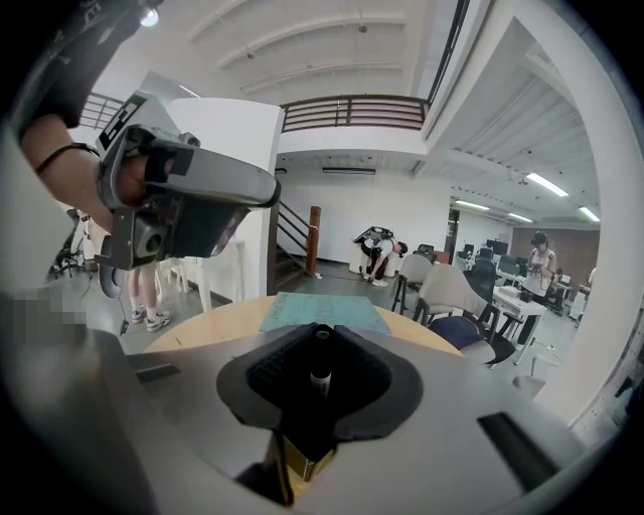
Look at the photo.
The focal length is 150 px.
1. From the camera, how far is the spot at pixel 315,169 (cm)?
373.8
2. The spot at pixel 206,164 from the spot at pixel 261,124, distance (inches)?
67.4
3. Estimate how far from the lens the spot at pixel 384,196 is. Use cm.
338.3
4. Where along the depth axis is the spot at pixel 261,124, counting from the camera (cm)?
115.5
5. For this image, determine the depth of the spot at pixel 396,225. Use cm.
340.2
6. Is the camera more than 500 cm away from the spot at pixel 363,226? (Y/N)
N
